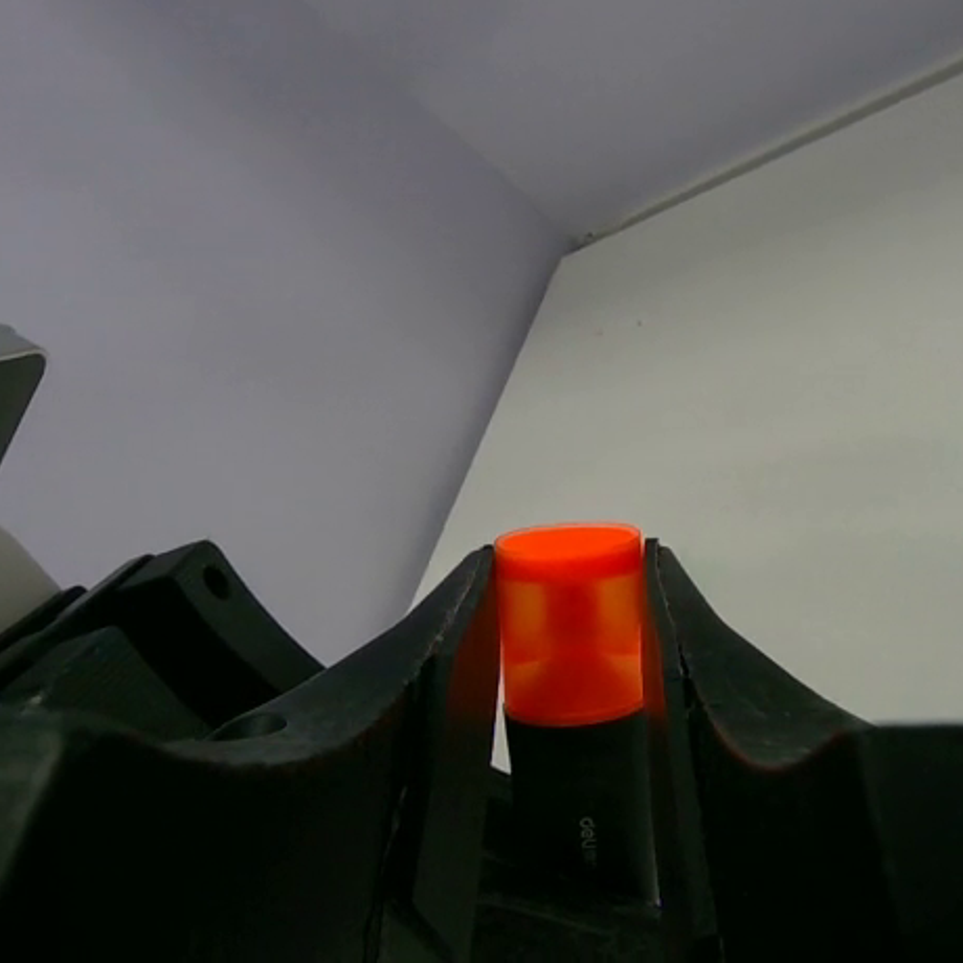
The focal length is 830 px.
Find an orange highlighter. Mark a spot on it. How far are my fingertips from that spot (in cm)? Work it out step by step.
Where the fingertips would meet: pixel (571, 573), depth ≈ 14.9 cm
Orange highlighter: pixel (570, 576), depth ≈ 13.8 cm
Forward = object depth - fingertip depth = 13.8 - 14.9 = -1.1 cm
Right of the fingertips ≈ 0.0 cm
Down from the fingertips ≈ -0.1 cm
Straight-line distance = √(forward² + right² + down²) = √((-1.1)² + 0.0² + (-0.1)²) = 1.1 cm
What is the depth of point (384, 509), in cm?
75.1
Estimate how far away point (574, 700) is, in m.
0.143
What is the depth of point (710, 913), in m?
0.064
